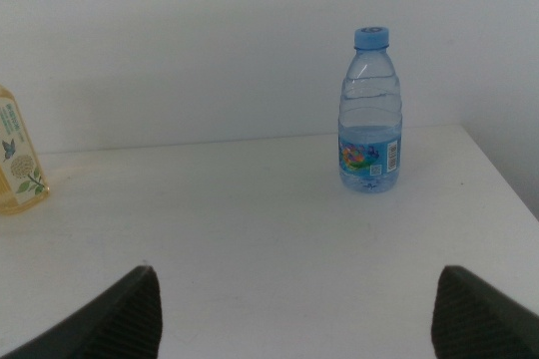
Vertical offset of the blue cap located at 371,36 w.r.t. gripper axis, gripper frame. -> 54 mm up.
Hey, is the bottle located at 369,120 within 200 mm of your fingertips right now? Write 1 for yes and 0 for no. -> 0
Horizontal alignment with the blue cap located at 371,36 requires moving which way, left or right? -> Right.
